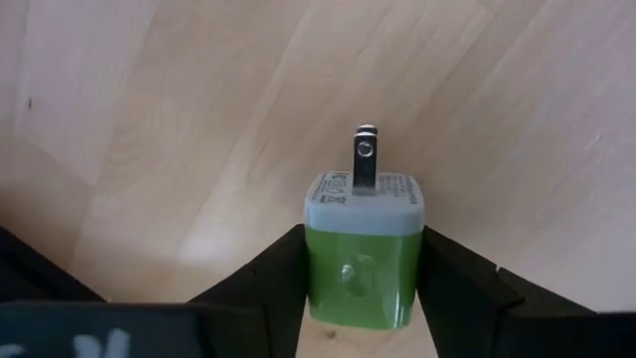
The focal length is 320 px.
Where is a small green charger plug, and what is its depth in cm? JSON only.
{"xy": [363, 203], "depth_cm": 8.2}
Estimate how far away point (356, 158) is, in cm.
8.7
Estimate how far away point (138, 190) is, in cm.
12.7
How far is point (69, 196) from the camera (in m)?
0.135
